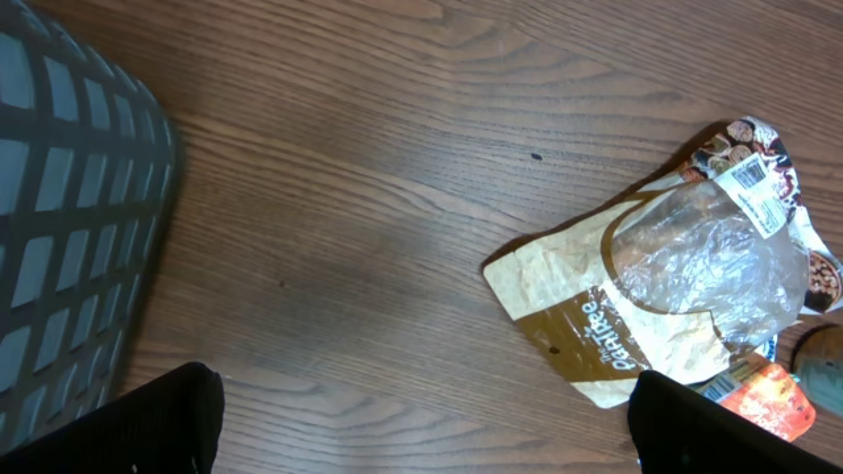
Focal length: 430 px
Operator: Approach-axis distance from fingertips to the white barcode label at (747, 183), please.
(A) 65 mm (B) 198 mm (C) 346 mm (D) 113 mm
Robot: B
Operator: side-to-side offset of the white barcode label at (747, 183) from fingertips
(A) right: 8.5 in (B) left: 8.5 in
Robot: A
